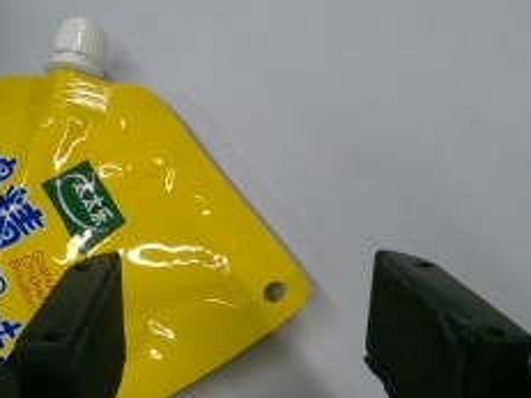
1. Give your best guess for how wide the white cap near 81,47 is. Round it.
About 2 centimeters.
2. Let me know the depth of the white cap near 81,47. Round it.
About 19 centimeters.
